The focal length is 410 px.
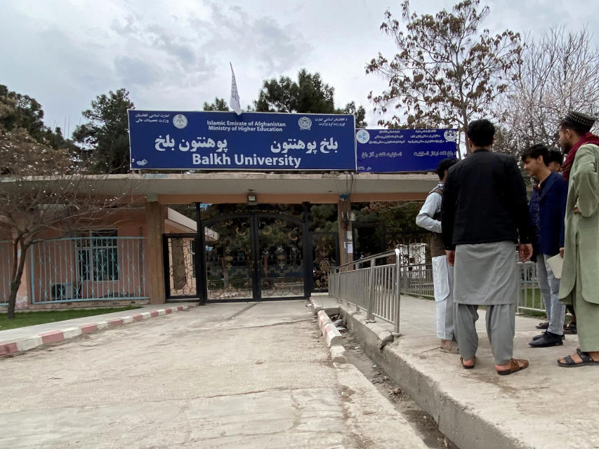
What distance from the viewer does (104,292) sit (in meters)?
12.2

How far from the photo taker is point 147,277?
12.4 meters

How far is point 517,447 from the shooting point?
1.67 m

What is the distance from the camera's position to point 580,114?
9.03 feet

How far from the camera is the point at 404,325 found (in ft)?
16.0

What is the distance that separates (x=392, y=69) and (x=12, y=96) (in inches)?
831

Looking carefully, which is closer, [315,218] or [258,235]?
[258,235]

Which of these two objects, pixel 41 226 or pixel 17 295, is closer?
pixel 41 226

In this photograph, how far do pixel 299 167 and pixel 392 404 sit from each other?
8.68m

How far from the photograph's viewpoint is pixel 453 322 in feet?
10.9

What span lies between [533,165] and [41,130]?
88.5 feet

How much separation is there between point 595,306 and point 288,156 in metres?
9.18

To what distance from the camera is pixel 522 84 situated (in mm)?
15279

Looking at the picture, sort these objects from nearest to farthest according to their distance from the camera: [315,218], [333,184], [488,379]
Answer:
[488,379] → [333,184] → [315,218]

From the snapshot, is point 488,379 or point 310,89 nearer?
point 488,379

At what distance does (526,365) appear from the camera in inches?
104

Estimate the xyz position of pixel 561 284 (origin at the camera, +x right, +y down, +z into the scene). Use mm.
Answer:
(1734, 398, 2704)

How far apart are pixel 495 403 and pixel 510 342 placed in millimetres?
590

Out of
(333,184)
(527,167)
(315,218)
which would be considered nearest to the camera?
(527,167)

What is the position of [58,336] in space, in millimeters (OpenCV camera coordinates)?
(-3845, 1787, 6449)

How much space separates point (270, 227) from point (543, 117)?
10306mm

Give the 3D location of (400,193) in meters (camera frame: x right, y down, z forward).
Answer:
(3.29, -1.02, 13.25)

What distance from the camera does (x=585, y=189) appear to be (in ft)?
8.04
